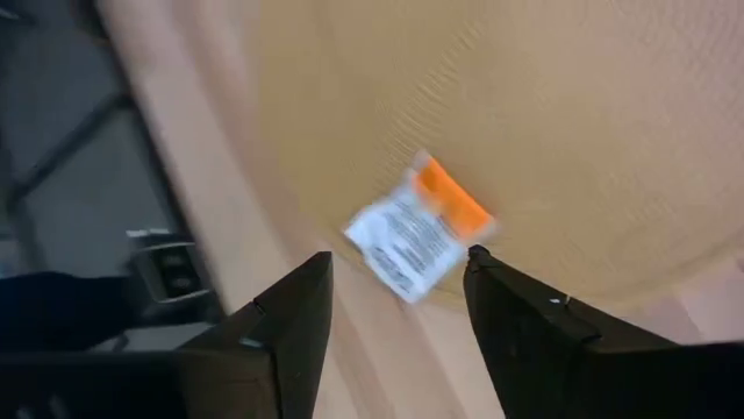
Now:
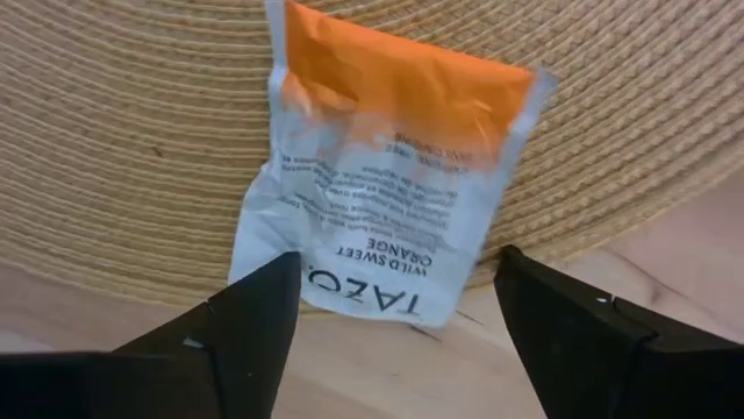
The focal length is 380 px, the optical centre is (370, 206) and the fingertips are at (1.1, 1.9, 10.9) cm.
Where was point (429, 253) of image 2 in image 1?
[426, 264]
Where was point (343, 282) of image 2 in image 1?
[386, 259]
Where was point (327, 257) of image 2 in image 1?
[386, 245]
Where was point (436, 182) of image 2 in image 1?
[444, 238]
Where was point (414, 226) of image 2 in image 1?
[427, 250]
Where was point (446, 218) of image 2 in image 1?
[440, 253]
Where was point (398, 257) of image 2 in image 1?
[414, 261]
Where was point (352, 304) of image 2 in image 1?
[383, 272]
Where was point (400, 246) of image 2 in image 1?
[417, 256]
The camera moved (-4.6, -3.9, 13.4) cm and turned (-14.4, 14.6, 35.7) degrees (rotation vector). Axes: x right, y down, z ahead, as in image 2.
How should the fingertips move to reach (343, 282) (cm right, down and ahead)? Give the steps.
Match in image 1: (386, 259)
Lens distortion: small
With the camera's turn undone = (386, 259) rotated by (14.4, -14.6, -35.7) degrees = (293, 179)
Shift in y = 179 - 282 = -103 px
Pixels from centre = 179 - 206 = -27 px
Depth = (focal length · move down - pixels from centre · move ahead) / shift = (380 · (-3.9) - (-27) · 13.4) / (-103) = (-1482 - (-361.8)) / (-103) = -1120.2 / (-103) = 10.9 cm
Right of the camera = (x - centre x) · depth / focal length = (343 - 370) · 10.9 / 380 = -0.8 cm
Down from the camera = (y - centre y) · depth / focal length = (282 - 206) · 10.9 / 380 = 2.2 cm
From the fingertips = (right, down, depth) - fingertips = (-0.8, 2.2, 10.9) - (1.1, 1.9, 10.9) = (-1.9, 0.3, 0.0) cm
Is that point where the fingertips would close? yes
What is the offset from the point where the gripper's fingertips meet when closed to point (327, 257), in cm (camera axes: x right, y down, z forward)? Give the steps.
Match in image 1: (386, 245)
Lens distortion: small
With the camera's turn undone = (386, 245) rotated by (14.4, -14.6, -35.7) degrees = (284, 167)
Shift in y = 167 - 257 = -90 px
Pixels from centre = 167 - 206 = -39 px
Depth = (focal length · move down - pixels from centre · move ahead) / shift = (380 · (-3.9) - (-39) · 13.4) / (-90) = (-1482 - (-522.6)) / (-90) = -959.4 / (-90) = 10.7 cm
Right of the camera = (x - centre x) · depth / focal length = (327 - 370) · 10.7 / 380 = -1.2 cm
Down from the camera = (y - centre y) · depth / focal length = (257 - 206) · 10.7 / 380 = 1.4 cm
From the fingertips = (right, down, depth) - fingertips = (-1.2, 1.4, 10.7) - (1.1, 1.9, 10.9) = (-2.3, -0.5, -0.2) cm
Is that point where the fingertips would close? maybe
